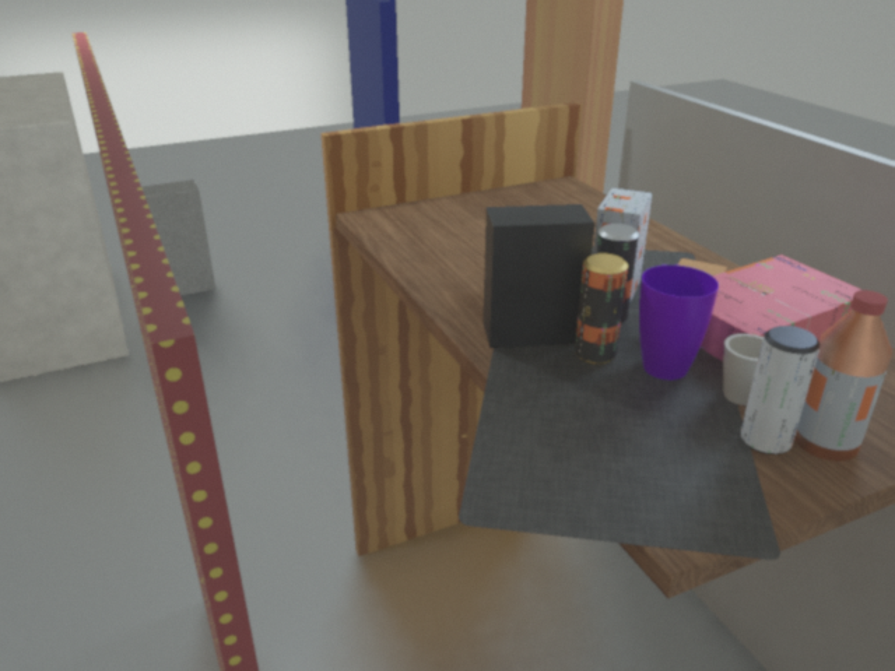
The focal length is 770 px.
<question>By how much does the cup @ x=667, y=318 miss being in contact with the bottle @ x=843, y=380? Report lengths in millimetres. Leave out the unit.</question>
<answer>127</answer>
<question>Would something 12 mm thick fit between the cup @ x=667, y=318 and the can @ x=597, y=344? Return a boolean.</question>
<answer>true</answer>
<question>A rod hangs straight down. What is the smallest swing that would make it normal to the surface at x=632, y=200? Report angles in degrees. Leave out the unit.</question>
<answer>0</answer>
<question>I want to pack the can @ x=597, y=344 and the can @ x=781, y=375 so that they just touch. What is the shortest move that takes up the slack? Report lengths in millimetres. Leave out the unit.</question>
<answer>187</answer>
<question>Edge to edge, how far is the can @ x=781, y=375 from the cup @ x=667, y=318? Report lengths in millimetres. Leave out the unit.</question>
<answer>96</answer>
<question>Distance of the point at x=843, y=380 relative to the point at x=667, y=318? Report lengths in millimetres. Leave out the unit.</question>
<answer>199</answer>
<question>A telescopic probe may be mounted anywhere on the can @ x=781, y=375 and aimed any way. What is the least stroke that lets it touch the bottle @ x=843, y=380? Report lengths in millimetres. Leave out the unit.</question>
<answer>6</answer>
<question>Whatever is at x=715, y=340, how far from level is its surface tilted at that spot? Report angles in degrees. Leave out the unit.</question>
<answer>90</answer>
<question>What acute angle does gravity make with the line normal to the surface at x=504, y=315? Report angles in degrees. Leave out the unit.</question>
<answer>90</answer>
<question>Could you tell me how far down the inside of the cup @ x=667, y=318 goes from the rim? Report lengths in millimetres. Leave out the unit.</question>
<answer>118</answer>
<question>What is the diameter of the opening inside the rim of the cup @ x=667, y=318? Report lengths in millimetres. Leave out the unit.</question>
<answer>87</answer>
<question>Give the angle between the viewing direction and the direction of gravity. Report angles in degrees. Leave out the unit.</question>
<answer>60</answer>
